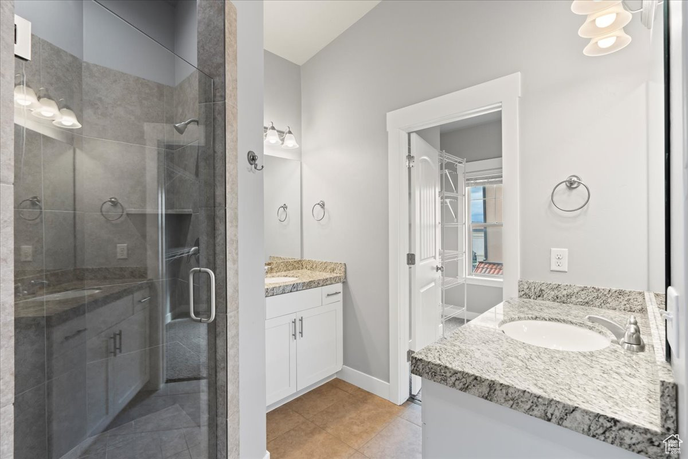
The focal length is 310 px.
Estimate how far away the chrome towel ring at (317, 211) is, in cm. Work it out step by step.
Opposite edges: (319, 200), (319, 221)
True size ≈ 19.2 cm
Apparent size = 221 − 200 = 21 px
Depth = focal length × true size / apparent size = 310 × 19.2 / 21 = 283.4 cm
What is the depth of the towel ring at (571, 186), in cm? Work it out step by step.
Opposite edges: (550, 194), (590, 194)
True size ≈ 20.4 cm
Apparent size = 590 − 550 = 40 px
Depth = focal length × true size / apparent size = 310 × 20.4 / 40 = 158.1 cm
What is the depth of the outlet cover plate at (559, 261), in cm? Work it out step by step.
Opposite edges: (559, 248), (559, 271)
True size ≈ 12.2 cm
Apparent size = 271 − 248 = 23 px
Depth = focal length × true size / apparent size = 310 × 12.2 / 23 = 164.4 cm
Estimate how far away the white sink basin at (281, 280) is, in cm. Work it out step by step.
Opposite edges: (264, 280), (297, 279)
True size ≈ 26.4 cm
Apparent size = √((297 − 264)² + (280 − 279)²) = 33 px
Depth = focal length × true size / apparent size = 310 × 26.4 / 33 = 248.0 cm
